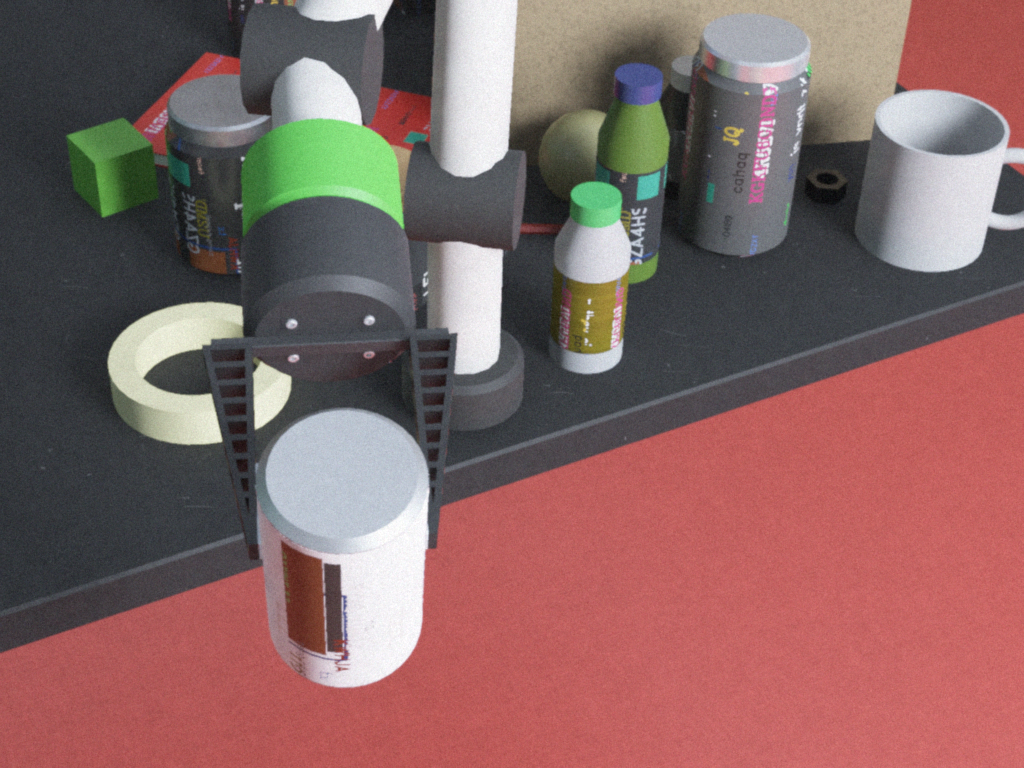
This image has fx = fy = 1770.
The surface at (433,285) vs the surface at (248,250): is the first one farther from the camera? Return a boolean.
true

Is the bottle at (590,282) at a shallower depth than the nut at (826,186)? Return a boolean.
true

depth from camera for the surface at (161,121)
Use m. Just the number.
1.300

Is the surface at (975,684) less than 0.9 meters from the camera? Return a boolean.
false

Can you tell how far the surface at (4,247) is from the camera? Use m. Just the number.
1.188

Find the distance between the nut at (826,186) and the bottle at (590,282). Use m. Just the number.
0.275

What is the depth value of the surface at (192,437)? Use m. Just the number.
1.035

